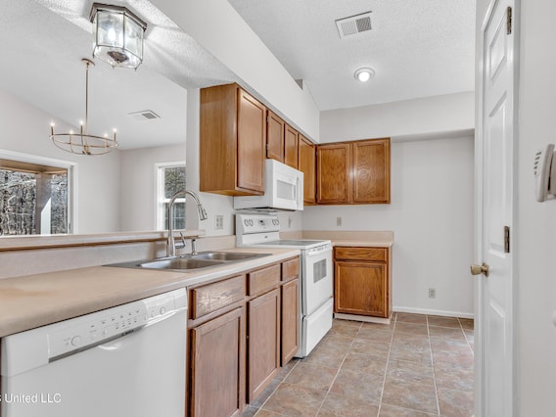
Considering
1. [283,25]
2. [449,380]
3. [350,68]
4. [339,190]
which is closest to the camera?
[449,380]

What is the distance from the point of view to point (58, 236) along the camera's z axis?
4.78ft

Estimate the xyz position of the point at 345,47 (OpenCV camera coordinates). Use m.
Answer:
(0.62, -1.48, 2.87)

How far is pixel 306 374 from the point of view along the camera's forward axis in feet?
7.55

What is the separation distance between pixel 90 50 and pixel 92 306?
10.1ft

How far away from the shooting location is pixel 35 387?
82cm

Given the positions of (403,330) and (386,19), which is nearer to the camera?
(386,19)

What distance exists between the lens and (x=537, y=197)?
2.19ft

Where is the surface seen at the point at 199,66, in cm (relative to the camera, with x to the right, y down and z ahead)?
(-51, -93, 207)

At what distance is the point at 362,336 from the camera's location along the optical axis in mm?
3046

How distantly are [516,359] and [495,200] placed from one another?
2.08ft

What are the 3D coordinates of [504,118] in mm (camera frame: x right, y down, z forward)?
(824, -325, 1112)

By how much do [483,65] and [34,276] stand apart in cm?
222

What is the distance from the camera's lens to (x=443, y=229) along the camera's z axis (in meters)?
3.67

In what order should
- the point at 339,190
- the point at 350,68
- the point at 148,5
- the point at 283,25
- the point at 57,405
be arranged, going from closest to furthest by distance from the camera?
the point at 57,405
the point at 148,5
the point at 283,25
the point at 350,68
the point at 339,190

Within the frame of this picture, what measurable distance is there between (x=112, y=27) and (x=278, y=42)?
163 centimetres

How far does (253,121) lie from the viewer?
2.54 m

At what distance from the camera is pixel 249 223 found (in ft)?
9.47

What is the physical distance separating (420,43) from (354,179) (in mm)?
1578

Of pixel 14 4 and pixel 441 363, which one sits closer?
pixel 14 4

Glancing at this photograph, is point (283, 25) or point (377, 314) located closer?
point (283, 25)

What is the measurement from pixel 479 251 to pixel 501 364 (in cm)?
58

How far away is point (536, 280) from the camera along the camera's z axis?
0.76 metres
